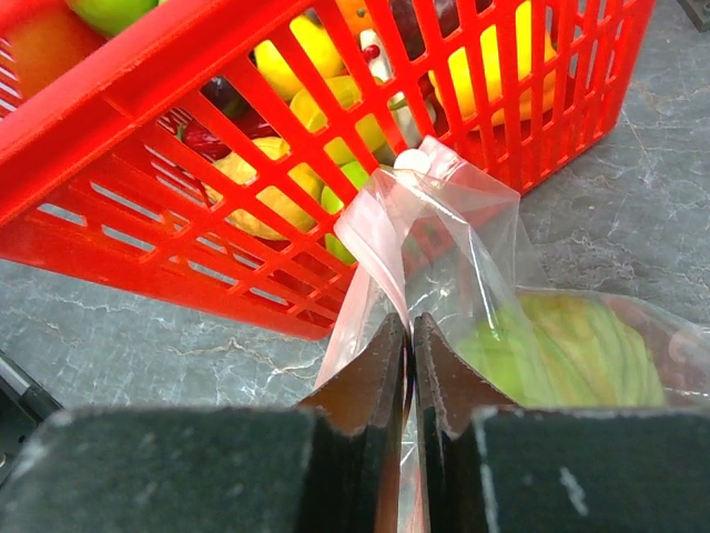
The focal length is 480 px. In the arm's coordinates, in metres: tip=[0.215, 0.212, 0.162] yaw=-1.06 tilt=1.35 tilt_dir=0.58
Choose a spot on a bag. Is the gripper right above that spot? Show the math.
Bag: at (574, 349)
Spot straight below the gripper: (408, 322)
Gap right in the picture ≈ 0.051 m
Gap up in the picture ≈ 0.023 m (measured parallel to the ground, though from here the point appears below the landing spot)
Picture right, in the arm's axes = (cos(yaw), sin(yaw)) = (cos(-1.06), sin(-1.06)) = (0.489, -0.872)
Picture up, in the arm's axes = (-sin(yaw), cos(yaw)) = (0.872, 0.489)
Move = gap right * picture right + gap up * picture up = 0.051 * (0.489, -0.872) + 0.023 * (0.872, 0.489) = (0.045, -0.033) m
Target = tip + move = (0.215, 0.212) + (0.045, -0.033) = (0.260, 0.179) m
Length of the move = sqrt(0.045^2 + (-0.033)^2) = 0.056 m
Lined up (within 0.02 m)? 0.056 >= 0.02, so no
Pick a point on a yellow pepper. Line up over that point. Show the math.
Yellow pepper: at (548, 50)
Spot straight below the gripper: (408, 322)
Gap right in the picture ≈ 0.056 m
Gap up in the picture ≈ 0.133 m
Picture right, in the arm's axes = (cos(yaw), sin(yaw)) = (cos(-1.06), sin(-1.06)) = (0.489, -0.872)
Picture up, in the arm's axes = (-sin(yaw), cos(yaw)) = (0.872, 0.489)
Move = gap right * picture right + gap up * picture up = 0.056 * (0.489, -0.872) + 0.133 * (0.872, 0.489) = (0.143, 0.016) m
Target = tip + move = (0.215, 0.212) + (0.143, 0.016) = (0.358, 0.228) m
Length of the move = sqrt(0.143^2 + 0.016^2) = 0.144 m
Lined up already (within 0.02 m)? 0.144 >= 0.02, so no
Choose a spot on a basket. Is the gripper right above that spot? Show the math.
Basket: at (78, 200)
Spot straight below the gripper: (408, 322)
Gap right in the picture ≈ -0.077 m
Gap up in the picture ≈ 0.024 m
Picture right, in the arm's axes = (cos(yaw), sin(yaw)) = (cos(-1.06), sin(-1.06)) = (0.489, -0.872)
Picture up, in the arm's axes = (-sin(yaw), cos(yaw)) = (0.872, 0.489)
Move = gap right * picture right + gap up * picture up = -0.077 * (0.489, -0.872) + 0.024 * (0.872, 0.489) = (-0.017, 0.079) m
Target = tip + move = (0.215, 0.212) + (-0.017, 0.079) = (0.198, 0.291) m
Length of the move = sqrt((-0.017)^2 + 0.079^2) = 0.081 m
Lined up (within 0.02 m)? 0.081 >= 0.02, so no
